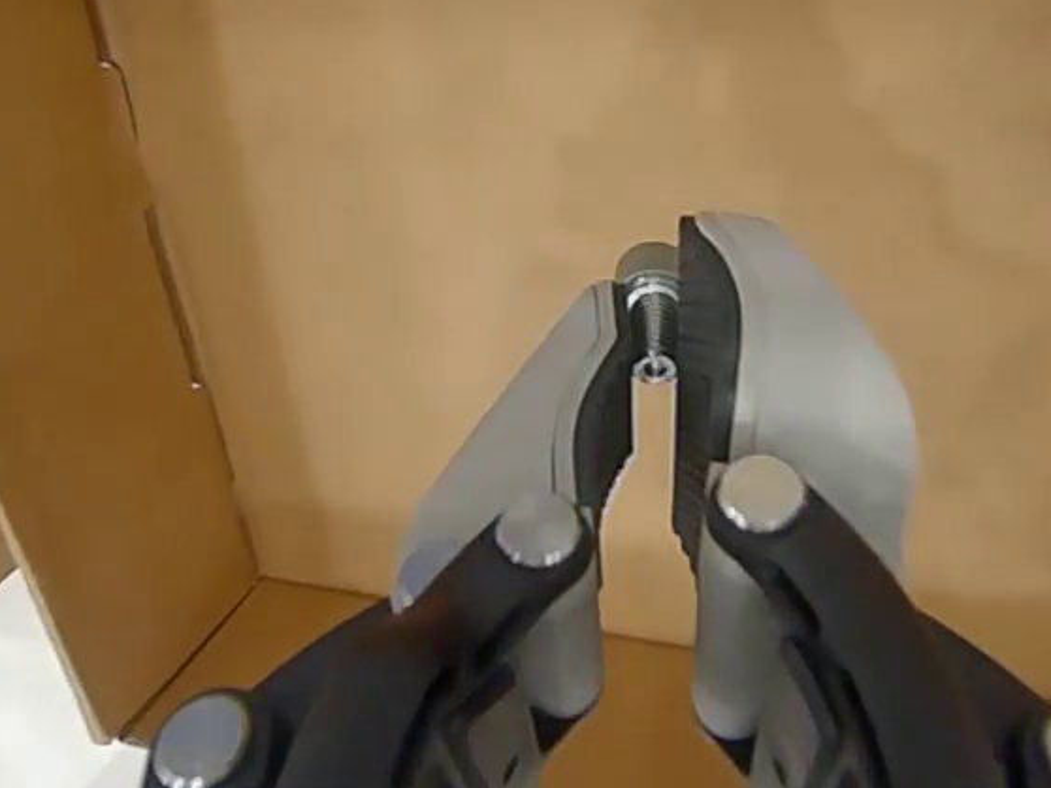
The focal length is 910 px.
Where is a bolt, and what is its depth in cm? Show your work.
Pixel: (652, 270)
Opposite edges: (647, 242), (647, 381)
Apparent span = 381 − 242 = 139 px
True span ≈ 2.0 cm
Distance from the camera = focal length × true span / apparent span = 910 × 2.0 / 139 = 13.1 cm
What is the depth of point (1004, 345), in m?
0.201
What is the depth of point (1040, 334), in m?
0.198
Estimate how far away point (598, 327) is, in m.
0.117
